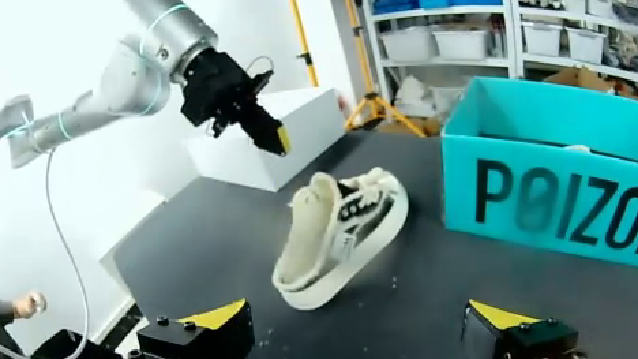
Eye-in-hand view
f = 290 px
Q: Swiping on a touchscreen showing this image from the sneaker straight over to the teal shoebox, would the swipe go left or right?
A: right
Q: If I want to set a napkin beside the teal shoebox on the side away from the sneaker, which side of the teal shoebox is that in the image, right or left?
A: right
